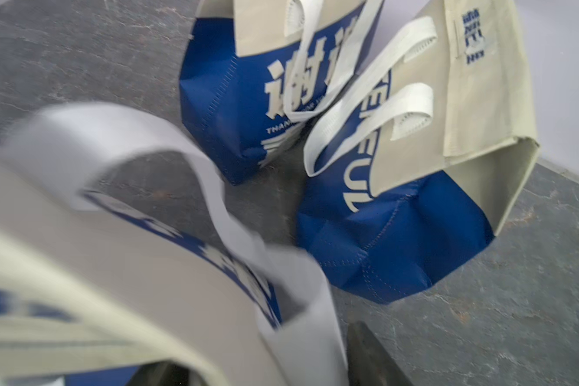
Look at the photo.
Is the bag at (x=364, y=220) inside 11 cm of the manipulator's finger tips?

no

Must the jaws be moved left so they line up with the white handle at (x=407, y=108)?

no

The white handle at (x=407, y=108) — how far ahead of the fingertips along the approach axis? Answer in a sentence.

Measured along the approach axis, the fingertips are short of the white handle at (x=407, y=108) by 115 mm.

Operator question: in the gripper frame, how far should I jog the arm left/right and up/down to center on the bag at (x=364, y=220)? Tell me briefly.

It's 78 mm right and 48 mm down.

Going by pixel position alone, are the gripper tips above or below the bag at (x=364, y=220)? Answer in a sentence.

The gripper tips appear below the bag at (x=364, y=220) in the picture.

